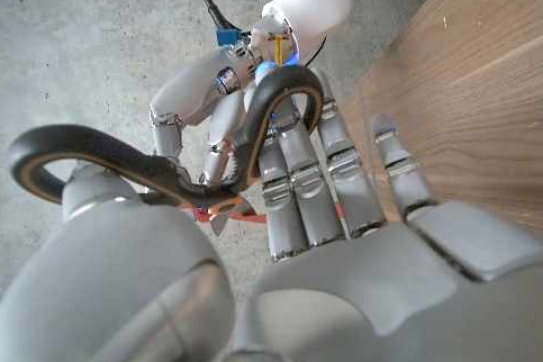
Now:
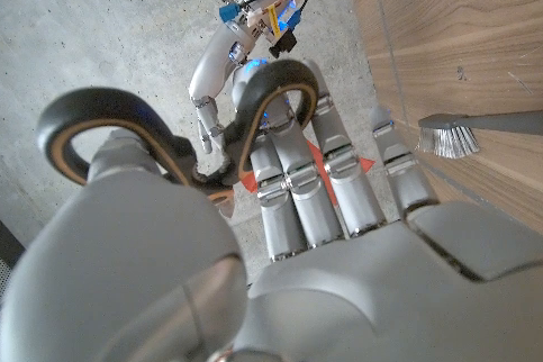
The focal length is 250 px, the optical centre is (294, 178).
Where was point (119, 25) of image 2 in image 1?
[113, 92]
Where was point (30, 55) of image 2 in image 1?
[6, 97]
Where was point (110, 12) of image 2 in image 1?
[109, 80]
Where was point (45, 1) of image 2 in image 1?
[48, 57]
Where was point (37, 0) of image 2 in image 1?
[40, 54]
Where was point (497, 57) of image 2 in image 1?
[493, 207]
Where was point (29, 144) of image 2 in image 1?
out of view
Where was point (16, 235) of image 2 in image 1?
out of view
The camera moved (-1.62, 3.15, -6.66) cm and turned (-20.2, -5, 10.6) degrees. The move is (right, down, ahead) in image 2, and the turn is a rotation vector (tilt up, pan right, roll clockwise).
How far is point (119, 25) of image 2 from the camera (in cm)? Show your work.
Match in image 1: (113, 92)
Lens distortion: small, but non-square pixels can throw off triangulation
Depth by eye: about 80.7 cm
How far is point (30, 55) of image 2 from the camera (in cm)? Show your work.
Match in image 1: (6, 97)
Lens distortion: small, but non-square pixels can throw off triangulation
Depth by eye: about 83.1 cm
